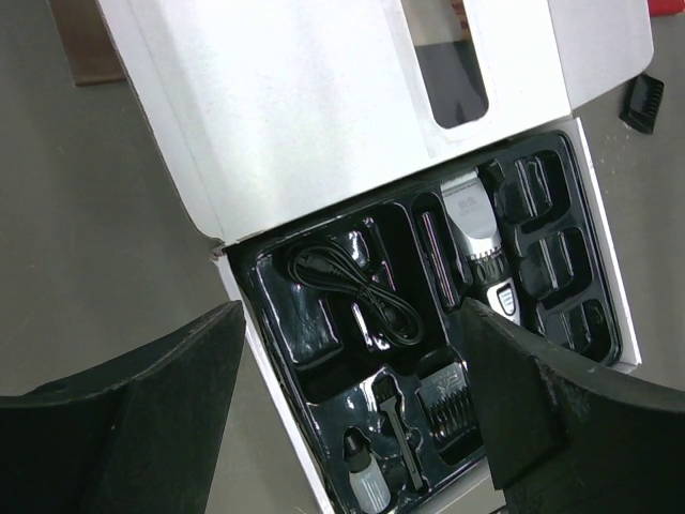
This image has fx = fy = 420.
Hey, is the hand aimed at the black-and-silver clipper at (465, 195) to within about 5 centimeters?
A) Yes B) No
B) No
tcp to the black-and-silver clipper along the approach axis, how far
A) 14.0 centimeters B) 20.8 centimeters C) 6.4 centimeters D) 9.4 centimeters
A) 14.0 centimeters
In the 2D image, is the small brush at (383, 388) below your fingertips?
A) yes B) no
A) yes
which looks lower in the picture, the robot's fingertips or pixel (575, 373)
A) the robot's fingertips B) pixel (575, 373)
B) pixel (575, 373)
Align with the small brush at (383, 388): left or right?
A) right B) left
A) right
